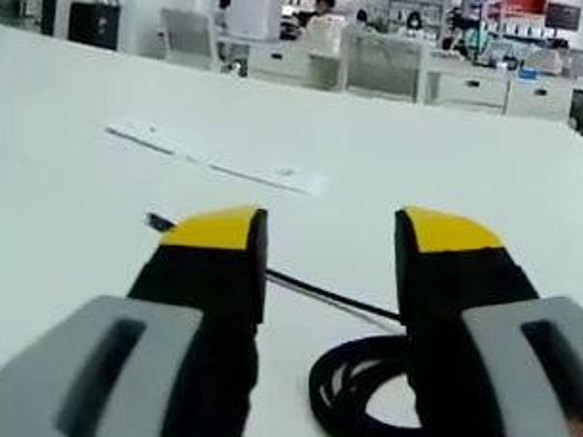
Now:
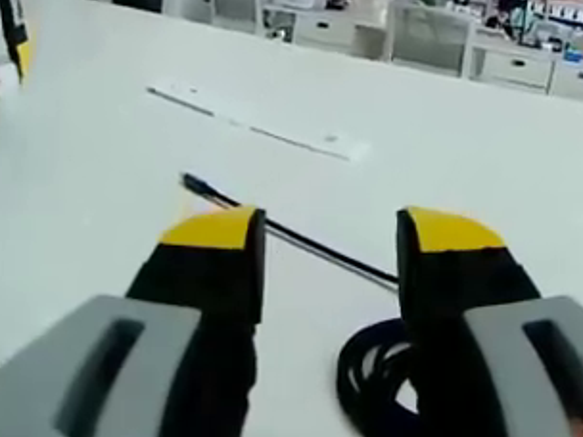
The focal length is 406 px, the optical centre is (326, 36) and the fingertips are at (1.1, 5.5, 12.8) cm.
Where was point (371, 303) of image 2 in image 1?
[335, 326]
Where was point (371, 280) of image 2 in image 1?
[333, 305]
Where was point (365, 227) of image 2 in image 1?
[326, 254]
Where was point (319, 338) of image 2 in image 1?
[288, 359]
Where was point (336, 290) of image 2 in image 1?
[299, 314]
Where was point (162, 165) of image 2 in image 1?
[126, 205]
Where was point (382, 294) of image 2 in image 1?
[345, 317]
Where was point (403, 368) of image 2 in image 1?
[370, 384]
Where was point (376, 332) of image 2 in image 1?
[344, 351]
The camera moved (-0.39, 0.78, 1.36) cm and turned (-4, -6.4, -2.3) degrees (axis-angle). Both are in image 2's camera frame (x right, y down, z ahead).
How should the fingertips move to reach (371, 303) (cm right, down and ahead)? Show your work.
In image 1: (335, 326)
Lens distortion: too large to triangulate
Depth ≈ 19.1 cm
Right of the camera ≈ 2.5 cm
Down from the camera ≈ 15.0 cm
From the fingertips = (right, down, depth) - fingertips = (2.5, 15.0, 19.1) - (1.1, 5.5, 12.8) = (1.4, 9.5, 6.3) cm
If I closed now, would that point be between the fingertips? no
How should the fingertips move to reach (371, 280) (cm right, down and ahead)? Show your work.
In image 1: (333, 305)
Lens distortion: too large to triangulate
Depth ≈ 21.2 cm
Right of the camera ≈ 2.7 cm
Down from the camera ≈ 14.8 cm
From the fingertips = (right, down, depth) - fingertips = (2.7, 14.8, 21.2) - (1.1, 5.5, 12.8) = (1.6, 9.3, 8.4) cm
If I closed now, would that point be between the fingertips? no
